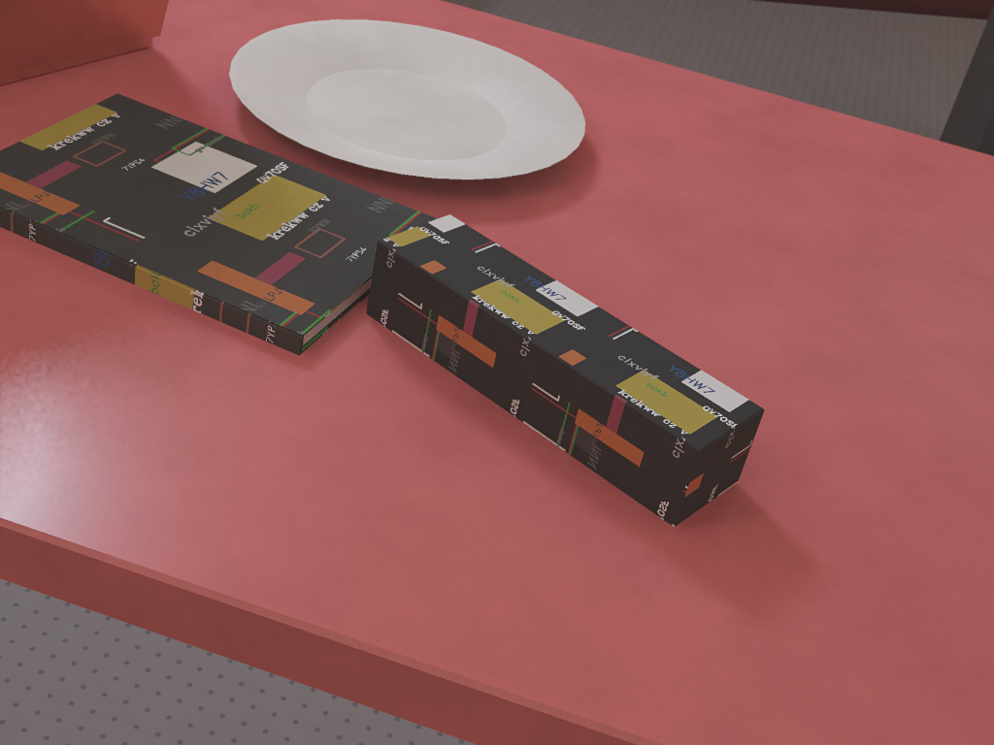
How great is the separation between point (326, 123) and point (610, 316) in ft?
0.853

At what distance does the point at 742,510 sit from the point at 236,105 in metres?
0.390

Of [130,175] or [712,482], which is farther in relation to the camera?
[130,175]

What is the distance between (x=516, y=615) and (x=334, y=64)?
45.3 centimetres

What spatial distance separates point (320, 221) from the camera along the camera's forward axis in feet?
2.219

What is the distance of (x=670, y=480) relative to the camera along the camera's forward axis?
54.5cm

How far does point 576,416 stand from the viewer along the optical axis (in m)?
0.568

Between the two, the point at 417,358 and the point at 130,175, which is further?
the point at 130,175

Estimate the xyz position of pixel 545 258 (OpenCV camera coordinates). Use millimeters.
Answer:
(25, -58, 709)

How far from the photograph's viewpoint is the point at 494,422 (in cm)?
58.8

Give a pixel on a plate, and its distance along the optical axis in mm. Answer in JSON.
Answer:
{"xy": [407, 99], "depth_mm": 825}

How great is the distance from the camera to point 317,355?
1.979 ft

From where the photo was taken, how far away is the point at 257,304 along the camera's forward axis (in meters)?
0.608

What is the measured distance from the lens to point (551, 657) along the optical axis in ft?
1.584

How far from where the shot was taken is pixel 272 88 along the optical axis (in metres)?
0.786

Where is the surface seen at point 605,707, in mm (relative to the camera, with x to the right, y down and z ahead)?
(37, 113, 469)

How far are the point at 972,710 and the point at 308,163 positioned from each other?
1.429 ft
